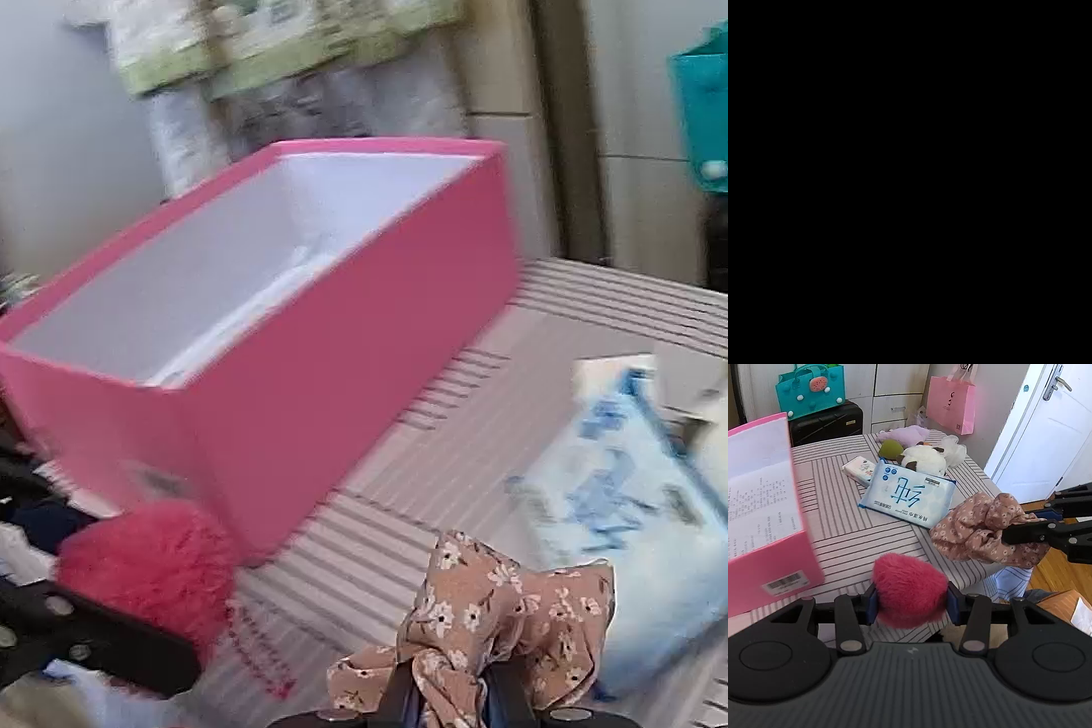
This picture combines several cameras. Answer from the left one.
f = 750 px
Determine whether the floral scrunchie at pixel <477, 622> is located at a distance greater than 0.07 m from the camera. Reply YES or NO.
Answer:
YES
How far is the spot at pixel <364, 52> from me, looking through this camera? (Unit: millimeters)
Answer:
1158 mm
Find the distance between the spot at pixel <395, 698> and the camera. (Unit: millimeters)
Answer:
108 mm
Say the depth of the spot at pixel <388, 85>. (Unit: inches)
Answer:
52.0 in
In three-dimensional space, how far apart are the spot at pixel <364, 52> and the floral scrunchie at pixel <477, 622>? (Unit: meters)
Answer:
1.172 m
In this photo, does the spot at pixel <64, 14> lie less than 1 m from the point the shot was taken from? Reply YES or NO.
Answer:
NO
